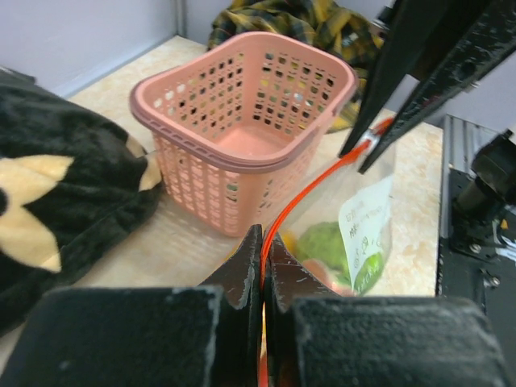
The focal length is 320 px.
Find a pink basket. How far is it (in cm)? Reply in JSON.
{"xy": [239, 117], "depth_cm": 57.8}
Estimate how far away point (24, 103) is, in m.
0.317
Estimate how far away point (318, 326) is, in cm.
3.2
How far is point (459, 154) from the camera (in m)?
0.649
